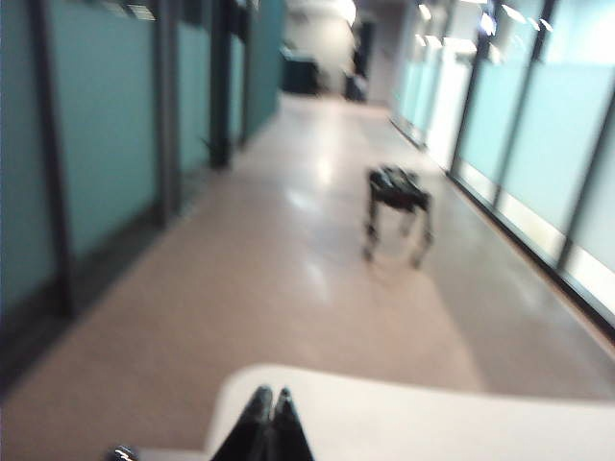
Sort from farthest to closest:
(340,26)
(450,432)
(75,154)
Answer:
(340,26), (75,154), (450,432)

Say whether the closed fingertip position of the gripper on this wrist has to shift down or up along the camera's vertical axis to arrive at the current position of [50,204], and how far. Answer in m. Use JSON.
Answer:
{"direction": "up", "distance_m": 0.141}

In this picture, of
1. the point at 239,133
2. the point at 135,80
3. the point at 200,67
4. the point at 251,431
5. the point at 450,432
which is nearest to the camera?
the point at 251,431

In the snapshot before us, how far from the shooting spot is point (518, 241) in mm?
2890

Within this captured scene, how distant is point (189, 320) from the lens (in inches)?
73.45

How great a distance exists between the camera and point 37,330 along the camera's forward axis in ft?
5.239

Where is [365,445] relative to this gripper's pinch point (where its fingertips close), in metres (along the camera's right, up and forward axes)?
(0.052, -0.146, 0.283)

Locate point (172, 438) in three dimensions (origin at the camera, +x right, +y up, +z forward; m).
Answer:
(-0.427, -0.618, 1.311)

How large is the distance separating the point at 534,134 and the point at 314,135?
9.964 feet

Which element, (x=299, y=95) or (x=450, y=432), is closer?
(x=450, y=432)

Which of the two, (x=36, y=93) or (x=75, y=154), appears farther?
(x=75, y=154)

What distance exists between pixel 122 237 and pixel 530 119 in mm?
2544

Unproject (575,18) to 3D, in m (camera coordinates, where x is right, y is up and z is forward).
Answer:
(1.436, 1.181, 2.416)

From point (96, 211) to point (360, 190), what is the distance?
230.9 centimetres

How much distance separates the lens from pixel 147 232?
8.340 feet

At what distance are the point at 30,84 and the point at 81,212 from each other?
57.8cm

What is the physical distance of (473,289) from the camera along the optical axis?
2.328m

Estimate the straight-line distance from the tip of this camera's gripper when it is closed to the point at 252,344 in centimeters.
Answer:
172.2

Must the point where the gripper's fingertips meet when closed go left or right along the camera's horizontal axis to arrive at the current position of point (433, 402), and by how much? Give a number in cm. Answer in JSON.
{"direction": "right", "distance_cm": 12.6}

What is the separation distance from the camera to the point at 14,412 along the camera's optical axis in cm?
132.4

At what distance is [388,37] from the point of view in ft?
20.044

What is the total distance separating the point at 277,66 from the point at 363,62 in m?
1.375

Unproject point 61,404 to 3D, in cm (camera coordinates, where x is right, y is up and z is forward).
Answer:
(-79.9, -54.5, 138.0)

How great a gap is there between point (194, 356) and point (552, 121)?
7.665 ft

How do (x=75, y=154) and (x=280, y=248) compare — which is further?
(x=280, y=248)

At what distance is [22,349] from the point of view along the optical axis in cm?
149.1

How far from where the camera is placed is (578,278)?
91.15 inches
